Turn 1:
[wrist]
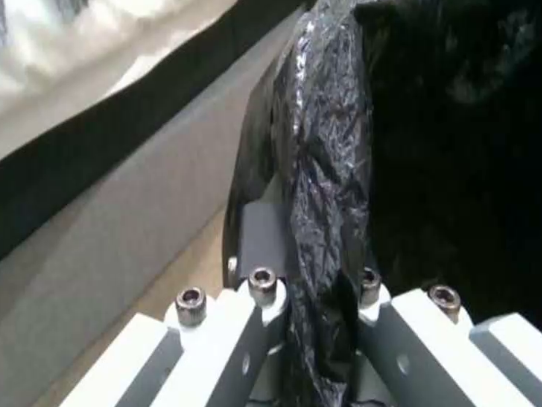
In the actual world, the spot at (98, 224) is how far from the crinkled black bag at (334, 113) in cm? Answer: Approximately 43.6 centimeters.
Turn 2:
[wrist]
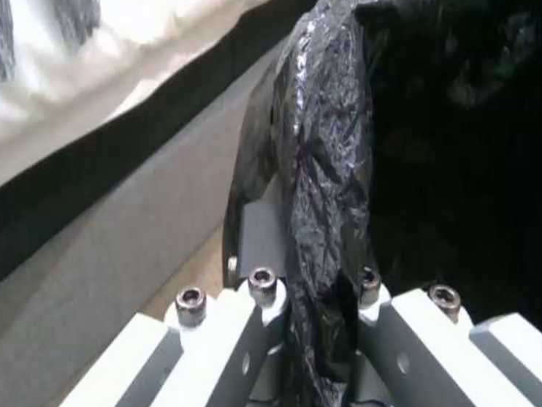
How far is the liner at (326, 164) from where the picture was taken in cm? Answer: It's about 10.2 centimeters away.
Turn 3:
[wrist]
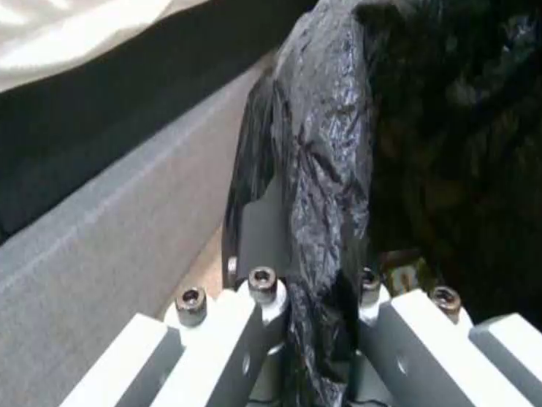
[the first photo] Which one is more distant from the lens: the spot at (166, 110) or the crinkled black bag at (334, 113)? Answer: The spot at (166, 110) is more distant.
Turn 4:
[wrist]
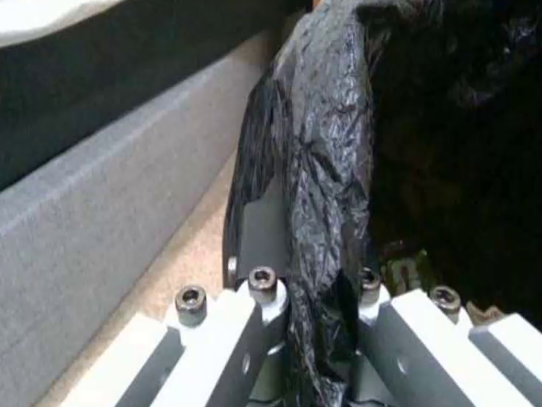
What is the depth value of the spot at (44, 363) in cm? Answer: 40.4 centimeters.
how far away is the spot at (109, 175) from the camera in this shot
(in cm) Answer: About 44.9 centimeters from the camera.
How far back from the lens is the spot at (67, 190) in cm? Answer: Around 39.6 centimeters.
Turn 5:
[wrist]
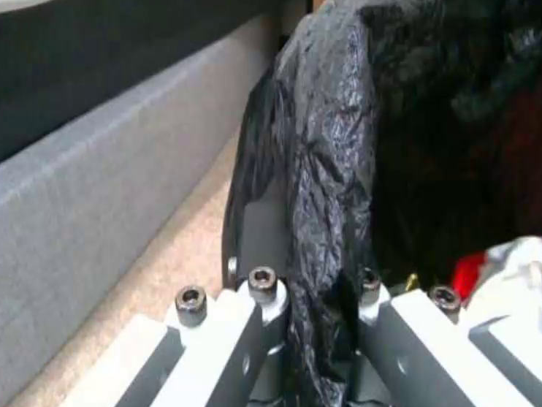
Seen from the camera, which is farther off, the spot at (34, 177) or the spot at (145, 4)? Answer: the spot at (145, 4)
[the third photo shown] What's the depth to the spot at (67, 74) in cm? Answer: Its depth is about 34.5 centimeters.
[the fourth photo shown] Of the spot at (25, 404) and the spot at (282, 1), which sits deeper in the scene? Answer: The more distant is the spot at (282, 1).
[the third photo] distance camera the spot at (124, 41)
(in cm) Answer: Approximately 37.0 centimeters.
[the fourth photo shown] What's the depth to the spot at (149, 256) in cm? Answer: Looks like 54.6 centimeters.
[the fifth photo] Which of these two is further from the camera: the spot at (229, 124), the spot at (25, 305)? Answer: The spot at (229, 124), it's more distant.
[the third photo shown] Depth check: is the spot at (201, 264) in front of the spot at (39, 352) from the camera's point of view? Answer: No.
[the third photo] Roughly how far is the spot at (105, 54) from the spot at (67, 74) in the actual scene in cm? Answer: Close to 4.6 centimeters.
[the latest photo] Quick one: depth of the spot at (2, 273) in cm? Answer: 34.9 centimeters, roughly.
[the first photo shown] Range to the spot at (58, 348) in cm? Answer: Estimated at 45.8 centimeters.
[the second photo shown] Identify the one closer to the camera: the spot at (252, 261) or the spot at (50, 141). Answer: Closer: the spot at (252, 261)
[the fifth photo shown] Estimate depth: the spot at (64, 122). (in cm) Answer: Depth: 40.7 centimeters.
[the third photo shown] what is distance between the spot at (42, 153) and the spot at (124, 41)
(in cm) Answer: ~11.8 centimeters
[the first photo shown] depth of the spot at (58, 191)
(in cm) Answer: 39.2 centimeters.
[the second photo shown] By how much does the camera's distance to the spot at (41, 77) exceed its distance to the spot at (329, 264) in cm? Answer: About 18.9 centimeters.
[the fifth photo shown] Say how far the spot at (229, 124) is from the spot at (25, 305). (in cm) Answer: Around 45.6 centimeters.
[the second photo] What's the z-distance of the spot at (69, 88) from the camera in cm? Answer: 31.5 centimeters or so.
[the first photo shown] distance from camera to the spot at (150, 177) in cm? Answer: The depth is 52.9 centimeters.
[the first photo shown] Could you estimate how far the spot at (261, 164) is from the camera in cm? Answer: 13.7 centimeters, roughly.
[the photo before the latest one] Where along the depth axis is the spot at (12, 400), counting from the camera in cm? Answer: The depth is 37.9 centimeters.
